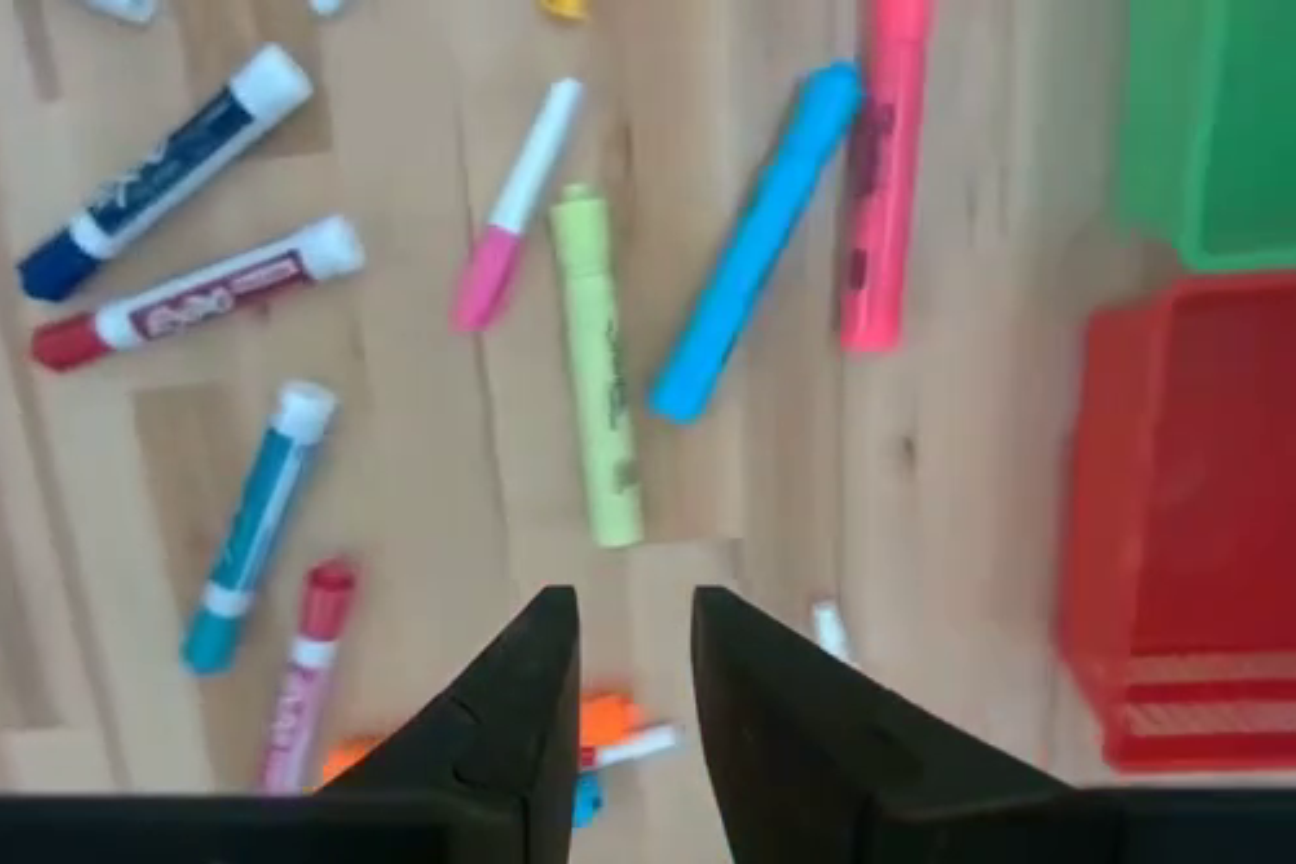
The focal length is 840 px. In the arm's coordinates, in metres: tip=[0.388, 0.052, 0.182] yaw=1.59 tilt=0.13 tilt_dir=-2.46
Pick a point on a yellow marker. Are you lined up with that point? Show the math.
Yellow marker: at (596, 366)
Where the gripper would land: (631, 385)
Gap right in the image ~ -0.011 m
Gap up in the image ~ 0.008 m
Image right, in the arm's axes = (cos(yaw), sin(yaw)) = (cos(1.59), sin(1.59)) = (-0.019, 1.000)
Image up, in the arm's axes = (-sin(yaw), cos(yaw)) = (-1.000, -0.019)
Move = gap right * image right + gap up * image up = -0.011 * (-0.019, 1.000) + 0.008 * (-1.000, -0.019) = (-0.008, -0.011) m
Target = tip + move = (0.388, 0.052) + (-0.008, -0.011) = (0.380, 0.041) m
Length of the move = sqrt((-0.008)**2 + (-0.011)**2) = 0.014 m
Lined up (within 0.02 m)? 0.014 < 0.02, so yes
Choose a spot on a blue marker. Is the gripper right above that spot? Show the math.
Blue marker: at (756, 239)
Where the gripper would land: (631, 385)
Gap right in the image ~ 0.039 m
Gap up in the image ~ 0.049 m
Image right, in the arm's axes = (cos(yaw), sin(yaw)) = (cos(1.59), sin(1.59)) = (-0.019, 1.000)
Image up, in the arm's axes = (-sin(yaw), cos(yaw)) = (-1.000, -0.019)
Move = gap right * image right + gap up * image up = 0.039 * (-0.019, 1.000) + 0.049 * (-1.000, -0.019) = (-0.050, 0.038) m
Target = tip + move = (0.388, 0.052) + (-0.050, 0.038) = (0.338, 0.090) m
Length of the move = sqrt((-0.050)**2 + 0.038**2) = 0.063 m
Lined up (within 0.02 m)? 0.063 >= 0.02, so no
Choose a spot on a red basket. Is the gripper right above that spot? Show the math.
Red basket: at (1237, 529)
Where the gripper would land: (631, 385)
Gap right in the image ~ 0.216 m
Gap up in the image ~ -0.049 m
Image right, in the arm's axes = (cos(yaw), sin(yaw)) = (cos(1.59), sin(1.59)) = (-0.019, 1.000)
Image up, in the arm's axes = (-sin(yaw), cos(yaw)) = (-1.000, -0.019)
Move = gap right * image right + gap up * image up = 0.216 * (-0.019, 1.000) + (-0.049) * (-1.000, -0.019) = (0.045, 0.217) m
Target = tip + move = (0.388, 0.052) + (0.045, 0.217) = (0.433, 0.269) m
Length of the move = sqrt(0.045**2 + 0.217**2) = 0.222 m
Lined up (within 0.02 m)? 0.222 >= 0.02, so no
